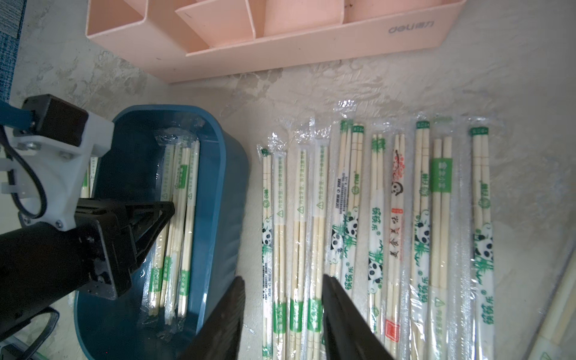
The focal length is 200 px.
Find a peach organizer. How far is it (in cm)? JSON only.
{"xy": [184, 40], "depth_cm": 21.2}
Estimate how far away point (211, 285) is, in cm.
17.0
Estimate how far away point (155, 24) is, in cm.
18.2
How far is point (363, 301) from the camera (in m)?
0.186
